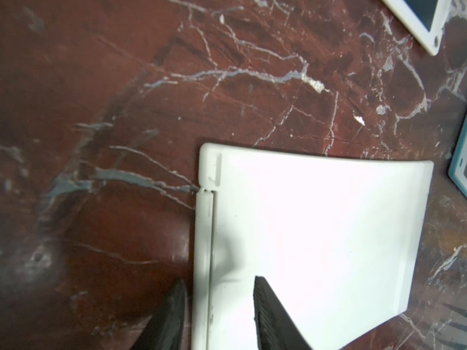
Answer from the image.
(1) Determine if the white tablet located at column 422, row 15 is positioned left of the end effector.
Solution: no
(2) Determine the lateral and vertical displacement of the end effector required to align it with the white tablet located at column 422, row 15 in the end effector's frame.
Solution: 15.8 cm right / 12.2 cm up
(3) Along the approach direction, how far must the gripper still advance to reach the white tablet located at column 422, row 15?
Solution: roughly 12.5 cm
